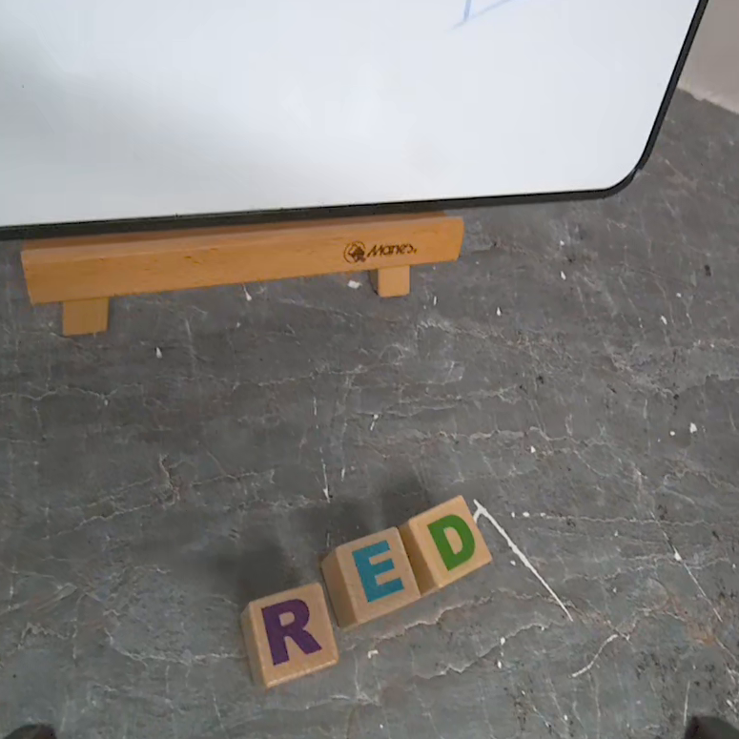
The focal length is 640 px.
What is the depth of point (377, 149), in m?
0.287
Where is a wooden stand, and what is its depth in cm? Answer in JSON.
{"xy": [88, 269], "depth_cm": 24.6}
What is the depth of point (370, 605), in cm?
25.5
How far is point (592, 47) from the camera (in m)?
0.298
